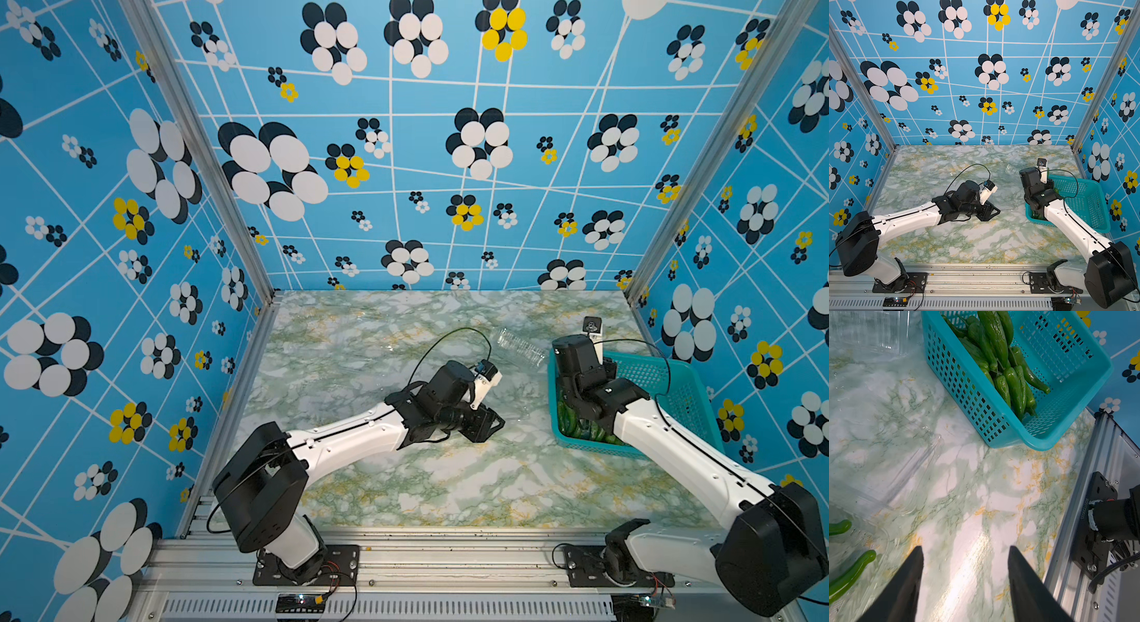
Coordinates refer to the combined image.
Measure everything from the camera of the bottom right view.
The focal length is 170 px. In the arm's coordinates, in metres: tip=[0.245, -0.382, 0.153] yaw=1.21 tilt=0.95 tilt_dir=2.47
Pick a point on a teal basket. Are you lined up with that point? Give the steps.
Teal basket: pixel (1041, 446)
Spot straight below the gripper: (916, 546)
Error right in the image ≈ 0.109 m
Error up in the image ≈ 0.098 m
Image right, in the arm's axes = (cos(yaw), sin(yaw)) = (cos(1.21), sin(1.21)) = (0.353, 0.936)
Image up, in the arm's axes = (-sin(yaw), cos(yaw)) = (-0.936, 0.353)
Move = error right × image right + error up × image up = 0.109 × (0.353, 0.936) + 0.098 × (-0.936, 0.353) = (-0.053, 0.137) m
Target = tip + move = (0.245, -0.382) + (-0.053, 0.137) = (0.192, -0.245) m
Distance to move = √((-0.053)² + 0.137²) = 0.147 m
Lined up (within 0.02 m)? 0.147 ≥ 0.02, so no
